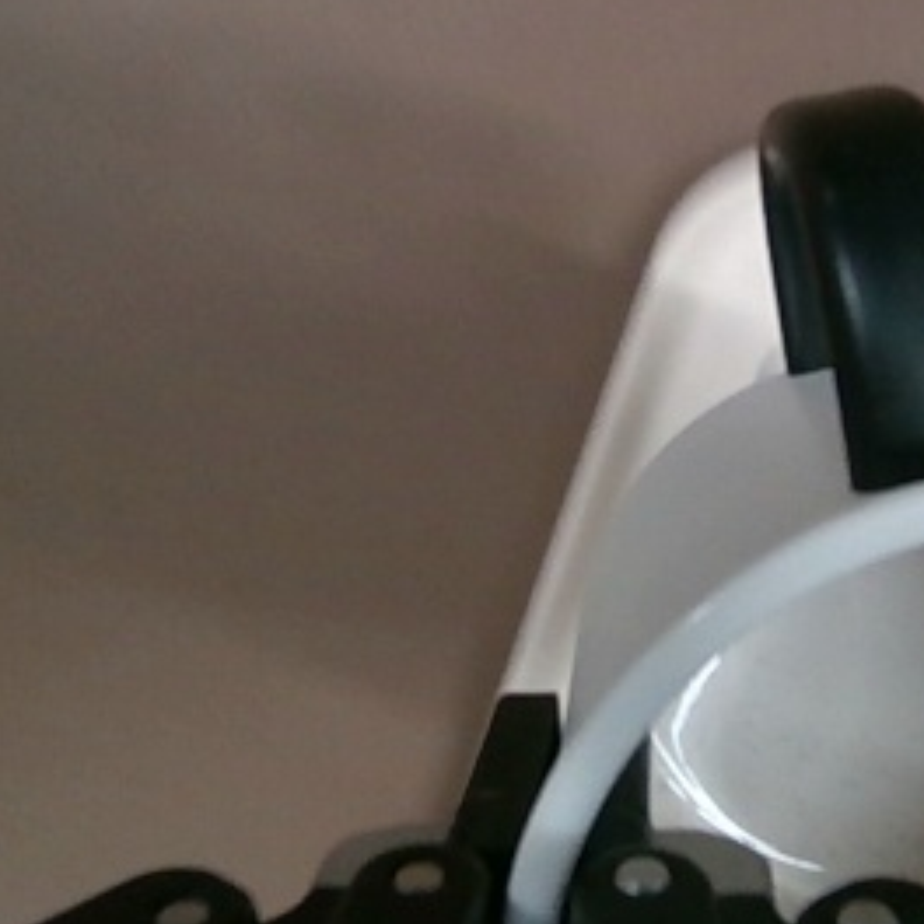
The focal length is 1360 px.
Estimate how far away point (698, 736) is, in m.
0.198
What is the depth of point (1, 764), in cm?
31.2
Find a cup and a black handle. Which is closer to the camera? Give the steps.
Cup: at (908, 628), depth ≈ 18.5 cm
Black handle: at (887, 281), depth ≈ 12.2 cm
Depths: 12.2 < 18.5
Closer: black handle
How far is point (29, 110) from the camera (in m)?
0.295
